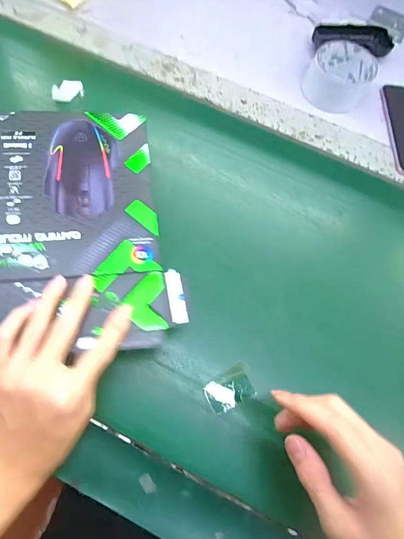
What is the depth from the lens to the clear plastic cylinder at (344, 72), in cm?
46.7
